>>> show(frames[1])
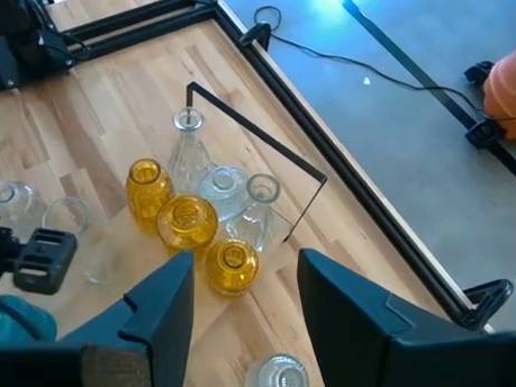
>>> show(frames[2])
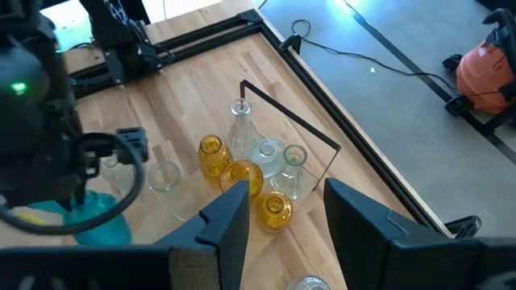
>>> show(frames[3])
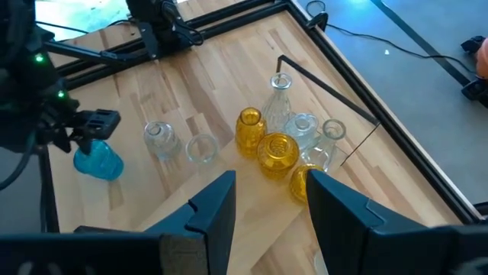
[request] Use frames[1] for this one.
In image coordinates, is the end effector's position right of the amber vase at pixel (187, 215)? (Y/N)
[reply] Y
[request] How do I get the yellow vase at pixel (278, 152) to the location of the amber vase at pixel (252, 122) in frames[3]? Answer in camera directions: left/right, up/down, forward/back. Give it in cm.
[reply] 4 centimeters left / 5 centimeters up / 1 centimeter forward
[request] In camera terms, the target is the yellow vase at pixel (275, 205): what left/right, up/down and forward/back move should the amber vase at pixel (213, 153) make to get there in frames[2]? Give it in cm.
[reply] 10 centimeters right / 8 centimeters down / 3 centimeters back
